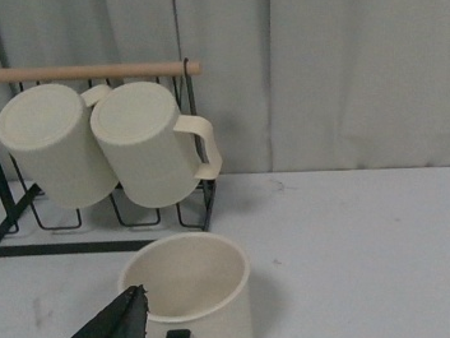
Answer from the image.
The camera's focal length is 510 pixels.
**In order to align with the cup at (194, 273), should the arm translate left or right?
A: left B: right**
A

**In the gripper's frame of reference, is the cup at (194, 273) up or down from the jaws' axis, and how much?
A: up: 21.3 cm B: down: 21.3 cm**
B

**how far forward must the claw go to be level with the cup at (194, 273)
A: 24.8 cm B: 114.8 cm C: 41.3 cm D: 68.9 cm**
A

